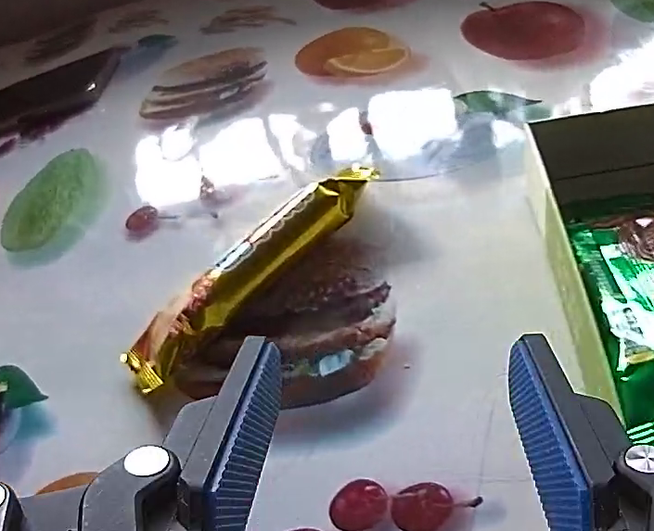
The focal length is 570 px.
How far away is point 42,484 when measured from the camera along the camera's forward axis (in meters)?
0.209

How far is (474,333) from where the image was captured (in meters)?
0.207

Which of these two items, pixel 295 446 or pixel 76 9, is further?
pixel 76 9

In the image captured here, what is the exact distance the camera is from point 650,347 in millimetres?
142

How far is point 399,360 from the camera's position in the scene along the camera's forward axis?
8.21 inches

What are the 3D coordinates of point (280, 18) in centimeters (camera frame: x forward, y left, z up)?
(42.3, 4.0, 19.4)

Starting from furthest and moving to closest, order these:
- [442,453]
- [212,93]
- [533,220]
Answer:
[212,93] → [533,220] → [442,453]

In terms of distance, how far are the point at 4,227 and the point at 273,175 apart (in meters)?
0.191

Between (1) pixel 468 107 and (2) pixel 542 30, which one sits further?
(2) pixel 542 30

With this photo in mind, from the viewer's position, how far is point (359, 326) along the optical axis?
0.730 ft

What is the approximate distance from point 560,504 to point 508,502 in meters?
0.096

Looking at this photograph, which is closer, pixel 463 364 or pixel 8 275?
pixel 463 364

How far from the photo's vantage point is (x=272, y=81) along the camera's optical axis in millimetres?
359

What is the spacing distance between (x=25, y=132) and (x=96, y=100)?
0.229 feet

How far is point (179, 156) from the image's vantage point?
328 mm

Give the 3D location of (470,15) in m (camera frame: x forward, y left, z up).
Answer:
(0.360, -0.098, 0.173)

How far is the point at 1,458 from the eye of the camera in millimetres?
221

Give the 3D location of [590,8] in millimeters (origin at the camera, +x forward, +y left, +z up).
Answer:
(332, -179, 174)

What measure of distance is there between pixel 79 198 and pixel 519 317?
0.864 feet

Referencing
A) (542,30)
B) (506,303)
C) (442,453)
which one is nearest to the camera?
(442,453)

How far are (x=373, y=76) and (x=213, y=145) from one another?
10.5 centimetres

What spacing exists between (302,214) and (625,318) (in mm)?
137

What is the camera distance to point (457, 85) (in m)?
0.307
